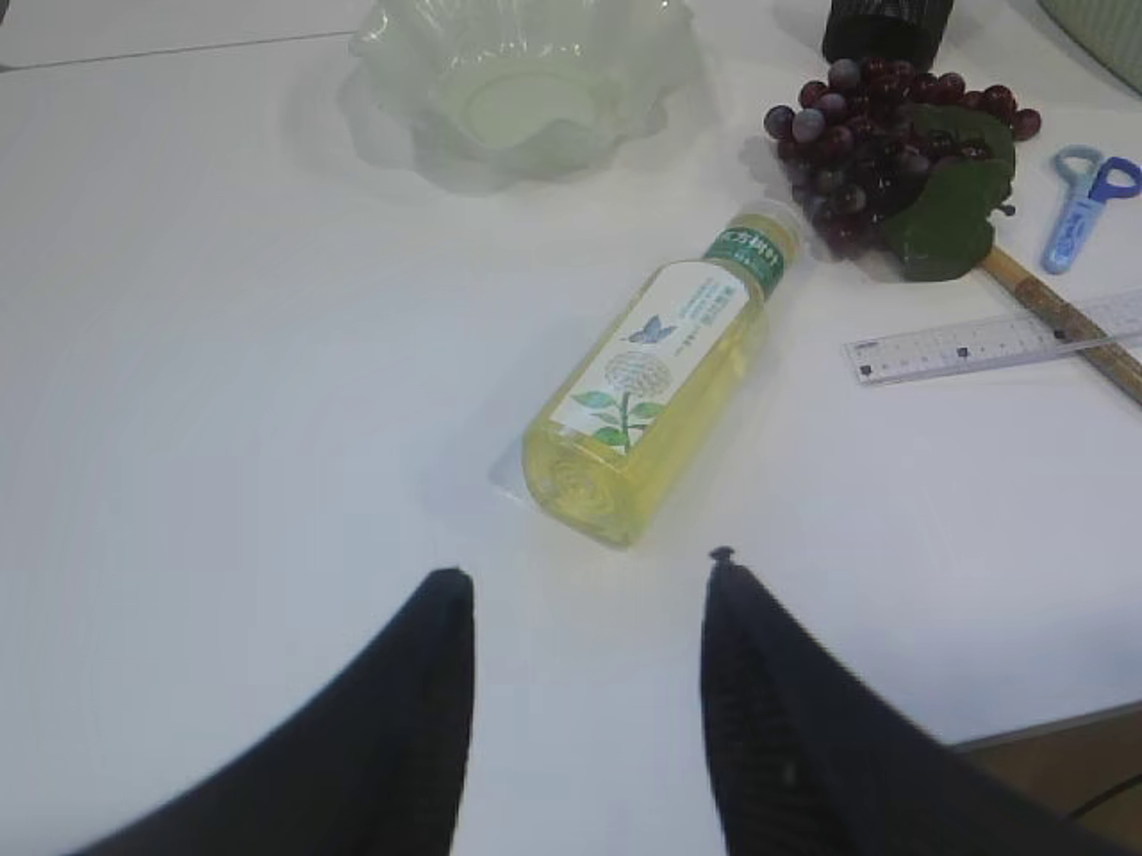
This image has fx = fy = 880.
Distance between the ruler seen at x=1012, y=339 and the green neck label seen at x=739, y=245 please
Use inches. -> 6.0 inches
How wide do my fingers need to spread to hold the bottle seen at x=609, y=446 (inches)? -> 2.5 inches
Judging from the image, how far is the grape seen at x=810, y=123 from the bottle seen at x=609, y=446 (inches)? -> 10.1 inches
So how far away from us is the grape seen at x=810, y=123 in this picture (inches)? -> 19.6 inches
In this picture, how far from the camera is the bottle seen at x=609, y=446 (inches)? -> 14.0 inches
